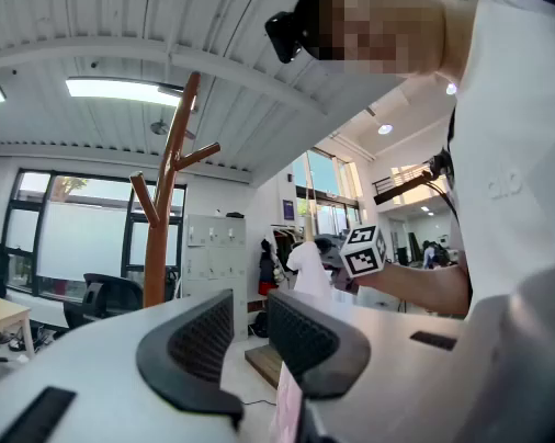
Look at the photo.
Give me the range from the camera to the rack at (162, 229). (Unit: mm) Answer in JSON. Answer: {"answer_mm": 234}
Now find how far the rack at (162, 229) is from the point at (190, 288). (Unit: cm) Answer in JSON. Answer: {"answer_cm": 215.8}
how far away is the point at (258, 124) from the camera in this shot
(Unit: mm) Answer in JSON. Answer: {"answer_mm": 2045}
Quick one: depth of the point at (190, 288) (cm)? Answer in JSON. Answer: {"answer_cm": 194.3}
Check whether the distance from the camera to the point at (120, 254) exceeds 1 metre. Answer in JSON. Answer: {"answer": true}
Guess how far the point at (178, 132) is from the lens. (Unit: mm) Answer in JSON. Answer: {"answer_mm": 277}
